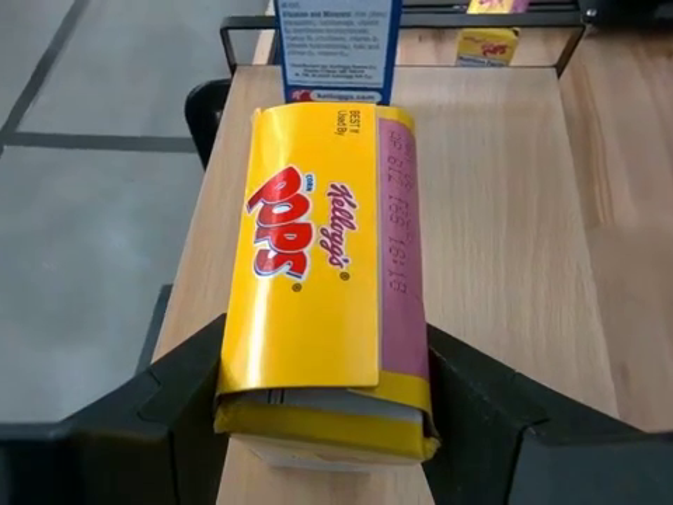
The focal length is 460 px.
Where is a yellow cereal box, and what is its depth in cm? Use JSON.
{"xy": [323, 267], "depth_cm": 8.2}
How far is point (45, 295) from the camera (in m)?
1.408
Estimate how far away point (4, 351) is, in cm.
133.8
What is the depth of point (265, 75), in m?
0.282
